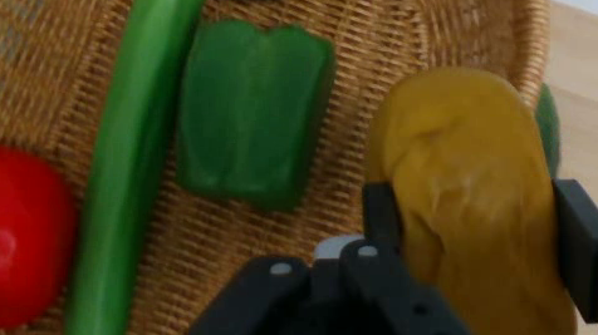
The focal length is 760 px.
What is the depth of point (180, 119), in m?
0.317
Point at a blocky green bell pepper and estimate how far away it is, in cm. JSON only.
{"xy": [255, 85], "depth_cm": 31.5}
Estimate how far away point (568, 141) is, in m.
0.382
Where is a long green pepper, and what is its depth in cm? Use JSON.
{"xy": [136, 131], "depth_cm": 35.2}
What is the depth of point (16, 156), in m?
0.333
